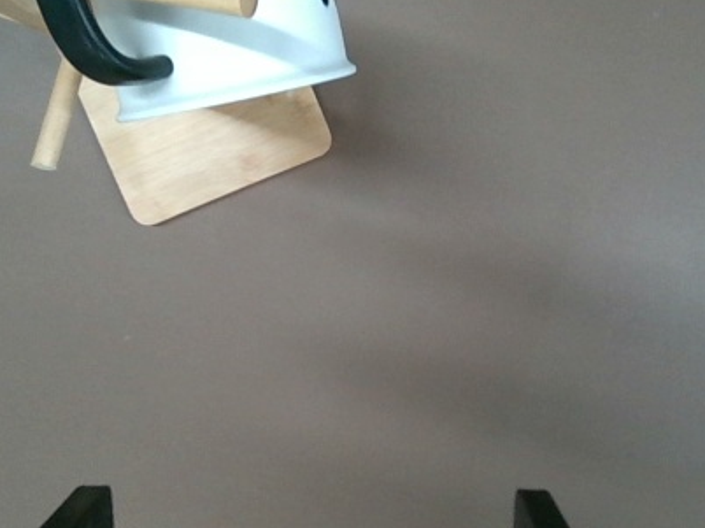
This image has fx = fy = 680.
> Depth of the point at <453, 67> from the viewer? Reply in plain English.
Maybe 51 cm.
> I'd like the distance from the camera to the point at <341, 497>. Reply in plain English.
The depth is 55 cm.
> how far is it the point at <156, 490> to the point at <332, 253>
Reply in plain English.
The distance is about 24 cm.
> Checking: how far is the point at <341, 497> from the point at <265, 369>? Reply in plain English.
About 12 cm.
> Find the distance between the point at <683, 104> and the camera. Reply in plain English.
Estimated at 51 cm.
